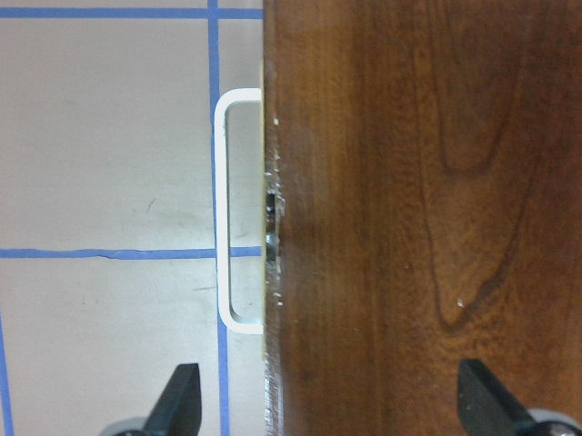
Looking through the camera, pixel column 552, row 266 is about 24.3 cm away.
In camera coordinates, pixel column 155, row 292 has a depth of 45.3 cm.
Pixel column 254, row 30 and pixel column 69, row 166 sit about 23.3 cm from each other.
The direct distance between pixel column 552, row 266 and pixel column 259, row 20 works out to 33.8 cm.
